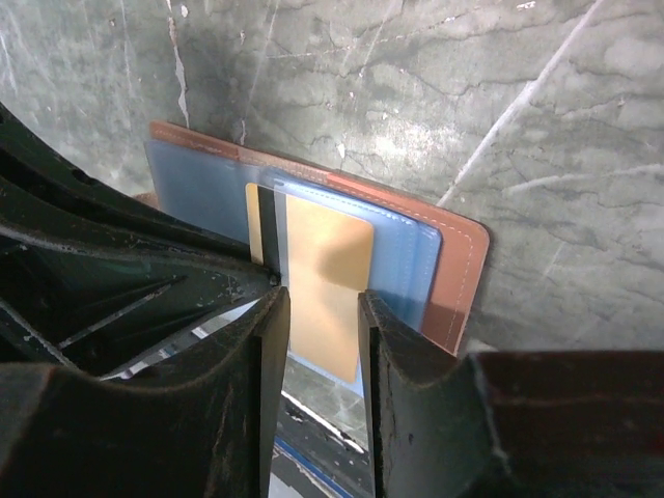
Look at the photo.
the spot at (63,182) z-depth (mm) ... 142
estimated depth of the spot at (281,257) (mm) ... 166
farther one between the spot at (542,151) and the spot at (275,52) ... spot at (275,52)
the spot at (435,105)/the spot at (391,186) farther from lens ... spot at (391,186)
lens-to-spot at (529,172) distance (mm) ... 103
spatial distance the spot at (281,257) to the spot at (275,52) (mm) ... 76
